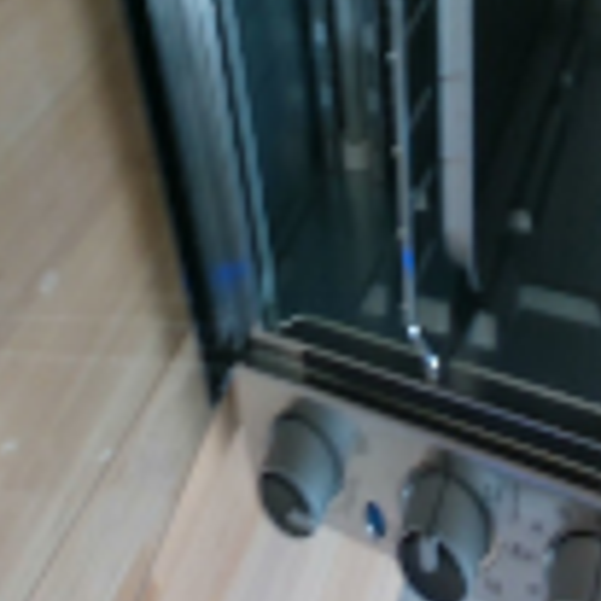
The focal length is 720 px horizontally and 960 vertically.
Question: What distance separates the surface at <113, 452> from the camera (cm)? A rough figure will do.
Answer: 29 centimetres.

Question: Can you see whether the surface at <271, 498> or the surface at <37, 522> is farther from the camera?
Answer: The surface at <271, 498>.

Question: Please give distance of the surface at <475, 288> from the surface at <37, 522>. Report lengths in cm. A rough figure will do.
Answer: 18 centimetres.

